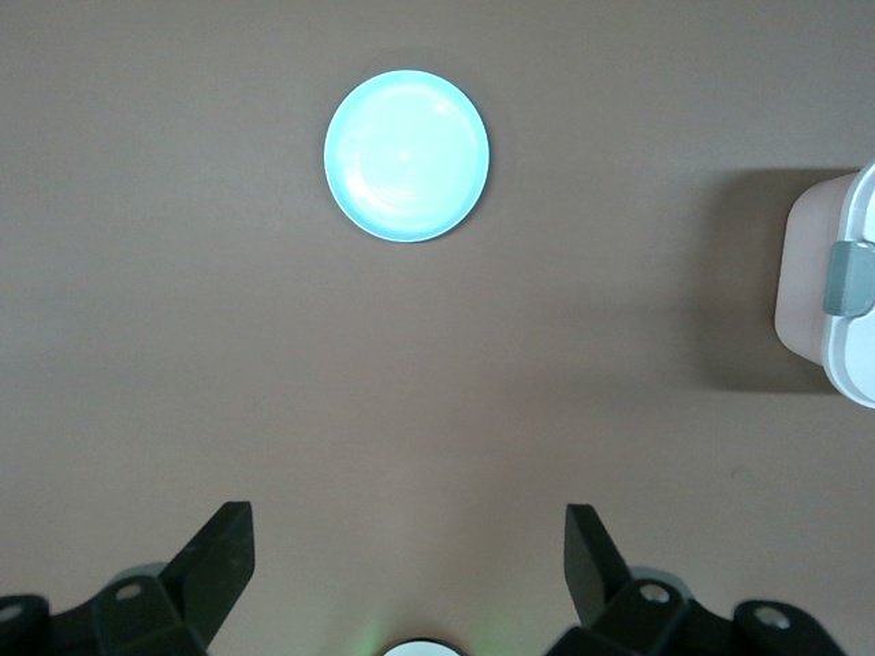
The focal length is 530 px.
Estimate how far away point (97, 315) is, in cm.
66.3
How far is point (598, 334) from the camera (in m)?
0.632
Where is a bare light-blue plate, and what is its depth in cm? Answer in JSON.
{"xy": [406, 156], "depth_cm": 60.0}
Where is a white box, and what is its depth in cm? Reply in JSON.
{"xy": [837, 293], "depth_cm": 46.2}
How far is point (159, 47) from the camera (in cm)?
60.1
